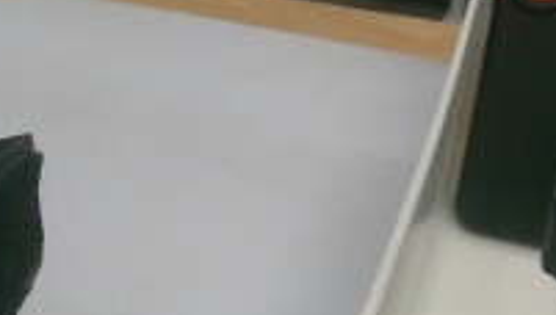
> Which is further into the scene, the surface at [195, 48] or the surface at [308, 153]? Reply in plain English.
I'd go with the surface at [195, 48].
> Checking: how far is the surface at [302, 244] from my camera right now in centimetres? Reply in plain English.
That's 28.3 centimetres.
> Which object has the greater depth, the surface at [125, 134] or the surface at [139, 15]? Reply in plain English.
The surface at [139, 15] lies farther out.
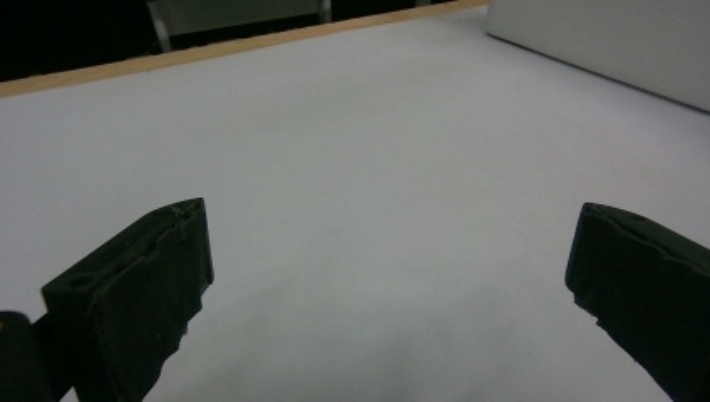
> Which is further into the scene, the surface at [47, 87] or the surface at [218, 339]? Reply in plain English.
I'd go with the surface at [47, 87].
> Checking: how far is the surface at [71, 196] from my camera right now in centimetres? Reply in plain English.
That's 21.9 centimetres.
> Which object has the greater depth, the surface at [543, 118] or the surface at [273, 230]? Reply in plain English.
The surface at [543, 118] lies farther out.
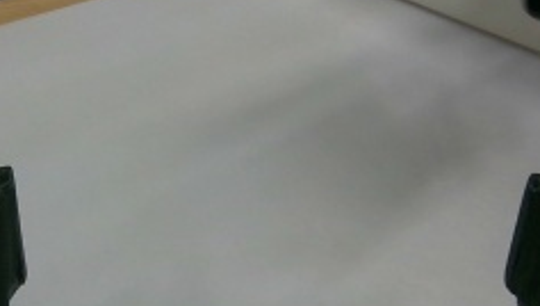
> Which is further into the scene, the surface at [174, 126] or the surface at [438, 243]? Reply in plain English.
I'd go with the surface at [174, 126].
> Checking: how far is the surface at [329, 218] from my camera right now in centimetres? Reply in plain English.
That's 23.8 centimetres.
> Which object has the greater depth, the surface at [135, 186] or the surface at [51, 252]? Reply in plain English.
The surface at [135, 186] lies farther out.
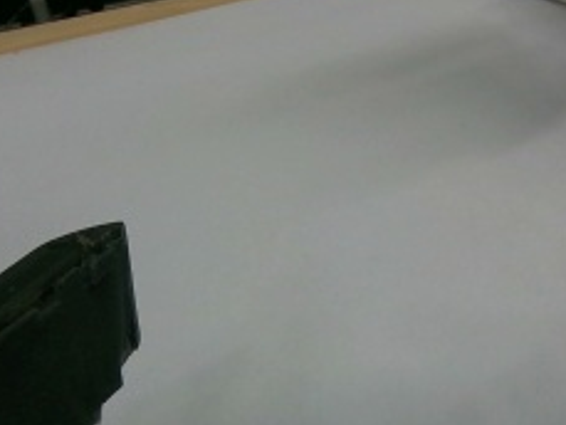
> Which is further into the scene, the surface at [327, 270] or the surface at [329, 107]? Reply in plain English.
I'd go with the surface at [329, 107].
> Checking: how far is the surface at [320, 342] from my camera right now in centimetres? Reply in plain English.
That's 18.3 centimetres.
> Which object has the greater depth, the surface at [418, 90] or the surface at [85, 401]? Reply in plain English.
The surface at [418, 90] lies farther out.
